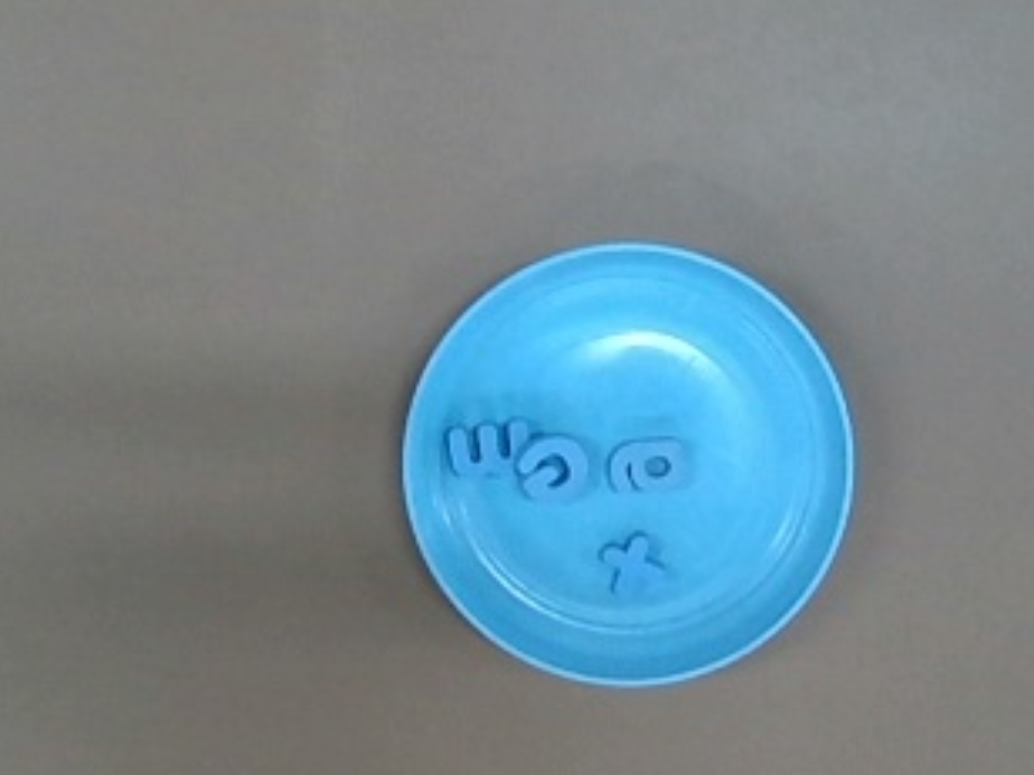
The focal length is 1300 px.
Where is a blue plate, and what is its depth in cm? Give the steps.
Position in the image: (629, 451)
Endpoints: (404, 464), (851, 464)
Size in pixels = 851 − 404 = 447 px
Physical size ≈ 19.7 cm
Distance = focal length × physical size / size in pixels = 1300 × 19.7 / 447 = 57.3 cm
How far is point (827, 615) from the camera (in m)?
0.600
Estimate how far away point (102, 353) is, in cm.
60.2
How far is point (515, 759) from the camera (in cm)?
61.4
